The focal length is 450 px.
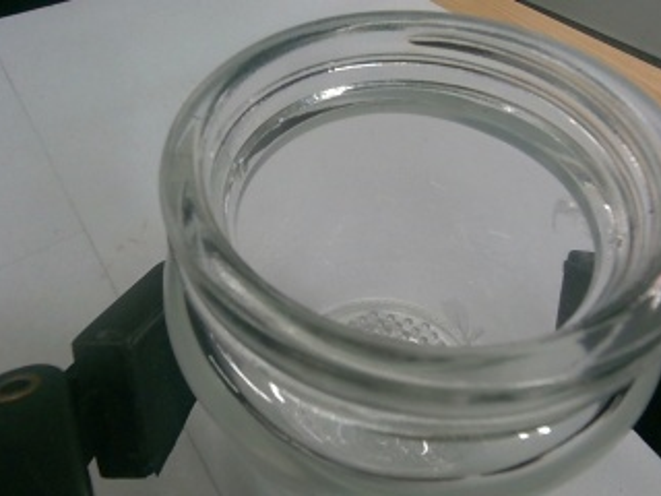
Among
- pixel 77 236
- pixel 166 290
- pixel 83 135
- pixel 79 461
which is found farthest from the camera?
pixel 83 135

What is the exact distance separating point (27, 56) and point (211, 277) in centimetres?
33.5

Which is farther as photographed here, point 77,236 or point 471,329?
point 77,236

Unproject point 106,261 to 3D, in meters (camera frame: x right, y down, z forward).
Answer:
(-0.101, 0.006, 0.207)

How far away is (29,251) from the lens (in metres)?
0.21

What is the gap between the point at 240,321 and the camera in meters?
0.07

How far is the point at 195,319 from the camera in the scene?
0.240 ft

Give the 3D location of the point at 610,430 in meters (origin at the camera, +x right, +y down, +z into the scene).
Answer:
(0.045, 0.029, 0.069)

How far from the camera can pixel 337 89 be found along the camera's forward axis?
14.1 cm

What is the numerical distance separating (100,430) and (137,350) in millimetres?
14

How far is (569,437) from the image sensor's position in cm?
6.8

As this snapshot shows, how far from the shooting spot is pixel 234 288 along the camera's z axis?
0.07 metres

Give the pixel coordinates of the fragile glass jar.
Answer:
(432, 207)

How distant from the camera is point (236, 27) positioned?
333 millimetres

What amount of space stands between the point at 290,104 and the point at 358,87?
24 millimetres

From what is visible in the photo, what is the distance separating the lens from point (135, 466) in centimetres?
7.0

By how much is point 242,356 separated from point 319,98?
96 mm

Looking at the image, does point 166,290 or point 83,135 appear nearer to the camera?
point 166,290
